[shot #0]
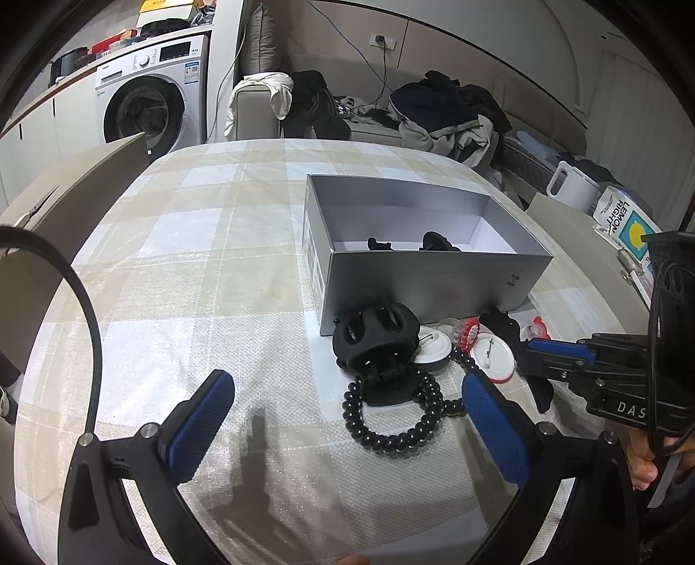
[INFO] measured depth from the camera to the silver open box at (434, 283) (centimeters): 15
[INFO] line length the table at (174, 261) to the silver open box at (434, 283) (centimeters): 20
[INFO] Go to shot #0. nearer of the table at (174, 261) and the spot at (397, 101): table at (174, 261)
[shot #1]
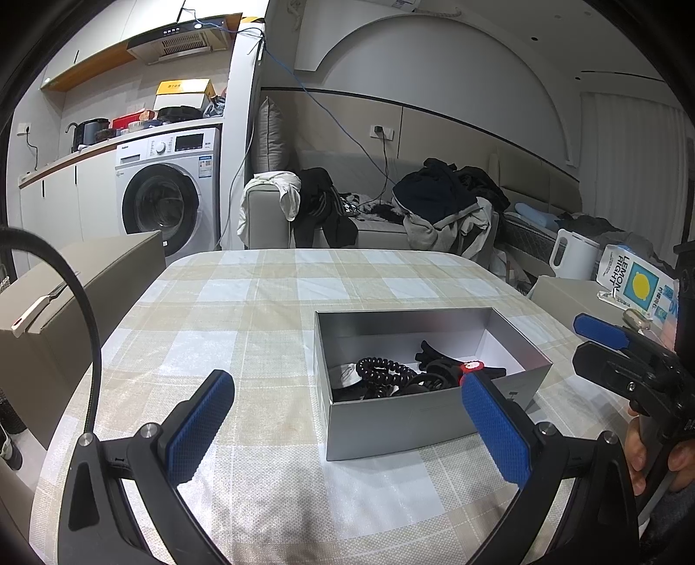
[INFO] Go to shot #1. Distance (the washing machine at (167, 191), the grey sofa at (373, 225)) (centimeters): 107
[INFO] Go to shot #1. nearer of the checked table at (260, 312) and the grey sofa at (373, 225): checked table
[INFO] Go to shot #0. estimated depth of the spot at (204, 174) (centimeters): 31
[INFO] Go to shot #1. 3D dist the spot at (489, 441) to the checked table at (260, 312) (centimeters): 30
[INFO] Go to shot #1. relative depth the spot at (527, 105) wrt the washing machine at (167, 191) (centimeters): 60
